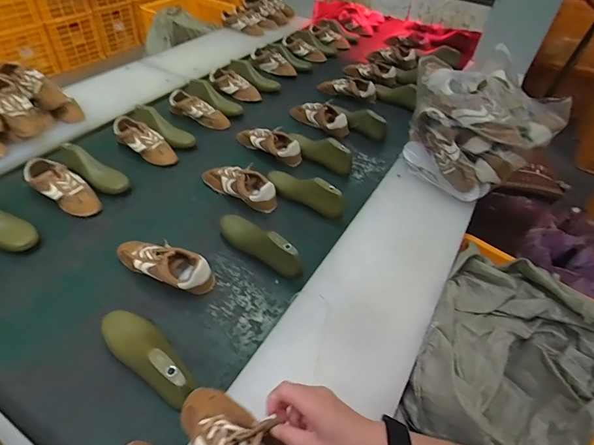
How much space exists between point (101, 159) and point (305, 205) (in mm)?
597

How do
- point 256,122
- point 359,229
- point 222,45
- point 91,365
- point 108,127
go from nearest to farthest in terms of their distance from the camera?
point 91,365, point 359,229, point 108,127, point 256,122, point 222,45

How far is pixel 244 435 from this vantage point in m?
0.409

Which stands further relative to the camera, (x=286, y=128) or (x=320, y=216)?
(x=286, y=128)

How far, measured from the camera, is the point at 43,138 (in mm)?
1031

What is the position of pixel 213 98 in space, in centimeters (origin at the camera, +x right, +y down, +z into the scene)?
(-29.0, -43.1, 128.4)

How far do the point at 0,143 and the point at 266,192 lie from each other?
2.349 feet

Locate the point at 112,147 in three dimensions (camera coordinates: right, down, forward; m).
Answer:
(-0.551, -0.225, 1.100)

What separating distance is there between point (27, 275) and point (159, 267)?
297 mm

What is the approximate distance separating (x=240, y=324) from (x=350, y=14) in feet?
6.768

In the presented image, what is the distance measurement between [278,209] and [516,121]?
625 mm

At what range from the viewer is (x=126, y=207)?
94.1cm

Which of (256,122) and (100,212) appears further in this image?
(256,122)

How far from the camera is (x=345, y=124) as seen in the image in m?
1.215

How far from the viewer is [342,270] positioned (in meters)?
0.780

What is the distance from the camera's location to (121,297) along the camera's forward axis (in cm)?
74.5

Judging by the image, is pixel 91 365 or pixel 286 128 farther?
pixel 286 128

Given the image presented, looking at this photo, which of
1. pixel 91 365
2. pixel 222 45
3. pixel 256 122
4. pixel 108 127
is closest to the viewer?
pixel 91 365

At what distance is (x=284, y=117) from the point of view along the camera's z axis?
136.9 centimetres

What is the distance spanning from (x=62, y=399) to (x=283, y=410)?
16.97 inches

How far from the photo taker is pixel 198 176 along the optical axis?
3.417 ft

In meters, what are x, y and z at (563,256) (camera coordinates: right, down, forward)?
(1.298, 0.164, 1.793)

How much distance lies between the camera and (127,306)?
0.732 meters
